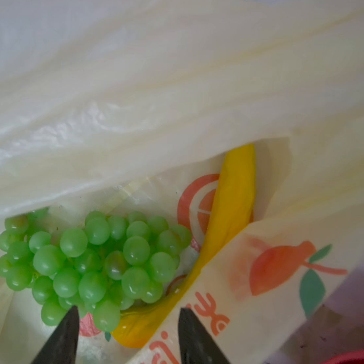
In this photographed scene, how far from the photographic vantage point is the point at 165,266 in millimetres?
150

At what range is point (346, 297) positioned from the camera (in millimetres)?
201

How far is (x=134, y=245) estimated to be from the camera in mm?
149

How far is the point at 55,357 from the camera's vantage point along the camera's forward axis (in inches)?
2.21

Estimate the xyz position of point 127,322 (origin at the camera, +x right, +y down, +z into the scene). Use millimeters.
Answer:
(-41, 100, 159)

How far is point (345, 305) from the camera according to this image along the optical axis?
200 mm

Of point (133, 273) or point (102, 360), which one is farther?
point (102, 360)

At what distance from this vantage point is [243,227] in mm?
176

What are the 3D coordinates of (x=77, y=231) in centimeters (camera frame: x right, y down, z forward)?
(-7.7, 3.4, 14.9)

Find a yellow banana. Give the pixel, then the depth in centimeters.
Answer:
(233, 205), 17.8 centimeters

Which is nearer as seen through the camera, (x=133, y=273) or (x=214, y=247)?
(x=133, y=273)

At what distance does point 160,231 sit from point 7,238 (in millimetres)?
128

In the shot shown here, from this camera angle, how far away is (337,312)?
19.9cm

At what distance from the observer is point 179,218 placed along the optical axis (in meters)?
0.195

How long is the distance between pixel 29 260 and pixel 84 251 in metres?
0.053

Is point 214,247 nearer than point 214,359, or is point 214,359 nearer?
point 214,359

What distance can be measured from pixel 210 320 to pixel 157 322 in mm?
41
